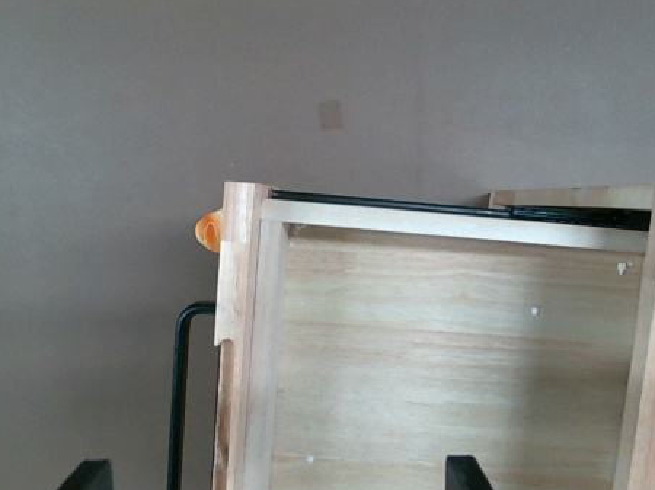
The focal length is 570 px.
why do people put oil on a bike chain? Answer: oil cuts down friction and helps stop rust, so the chain runs smoothly and lasts longer.
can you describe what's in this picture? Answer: the camera looks down into an open, light wooden drawer with a few small white bits inside. there's a dark handle and a rounded orange thing on its left side, and a dark rail along its top side. the surface around it is plain greyish brown with a small tan square on it.
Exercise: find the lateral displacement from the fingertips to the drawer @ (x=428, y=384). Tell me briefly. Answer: About 9.5 centimeters right.
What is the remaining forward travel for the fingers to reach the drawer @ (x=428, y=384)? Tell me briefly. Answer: Roughly 23.9 centimeters ahead of the tips.
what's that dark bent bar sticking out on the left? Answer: it looks like a pull handle on the front of a wooden drawer.
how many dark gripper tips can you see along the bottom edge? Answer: there are two, one on the left and one right of the middle.
